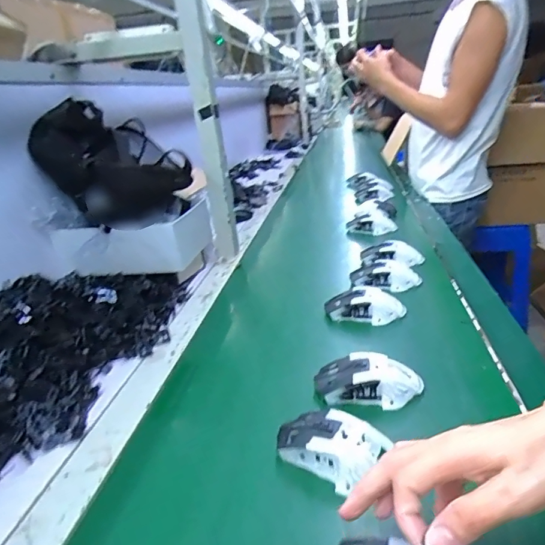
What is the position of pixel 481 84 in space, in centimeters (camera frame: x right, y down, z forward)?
(50.7, -45.4, 100.7)

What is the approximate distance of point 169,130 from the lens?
1265mm

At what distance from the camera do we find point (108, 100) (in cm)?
105.7

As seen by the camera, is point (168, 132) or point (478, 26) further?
point (168, 132)

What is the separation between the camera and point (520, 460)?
215 millimetres

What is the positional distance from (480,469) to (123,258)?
25.97 inches

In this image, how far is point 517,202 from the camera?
144.9cm

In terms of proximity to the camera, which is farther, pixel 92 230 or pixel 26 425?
pixel 92 230

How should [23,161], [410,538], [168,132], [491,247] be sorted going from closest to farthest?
[410,538], [23,161], [168,132], [491,247]

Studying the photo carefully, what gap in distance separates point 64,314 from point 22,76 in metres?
0.429

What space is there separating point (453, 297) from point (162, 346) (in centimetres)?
45.1

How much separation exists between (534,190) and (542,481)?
1.495m

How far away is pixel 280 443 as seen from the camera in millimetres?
381

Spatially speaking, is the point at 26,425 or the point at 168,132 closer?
the point at 26,425

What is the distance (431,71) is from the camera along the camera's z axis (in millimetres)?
1152

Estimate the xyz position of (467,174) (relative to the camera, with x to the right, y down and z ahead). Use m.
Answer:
(0.535, -0.267, 1.129)

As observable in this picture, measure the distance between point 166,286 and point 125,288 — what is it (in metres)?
0.083

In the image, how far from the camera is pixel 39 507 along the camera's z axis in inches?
14.29

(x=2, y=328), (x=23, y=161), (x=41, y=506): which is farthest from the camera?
(x=23, y=161)

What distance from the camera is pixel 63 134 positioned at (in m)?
0.751

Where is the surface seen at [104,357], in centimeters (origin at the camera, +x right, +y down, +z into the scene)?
(-22.5, 11.5, 56.4)

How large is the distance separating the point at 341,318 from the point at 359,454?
281mm

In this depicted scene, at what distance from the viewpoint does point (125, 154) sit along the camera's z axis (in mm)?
835
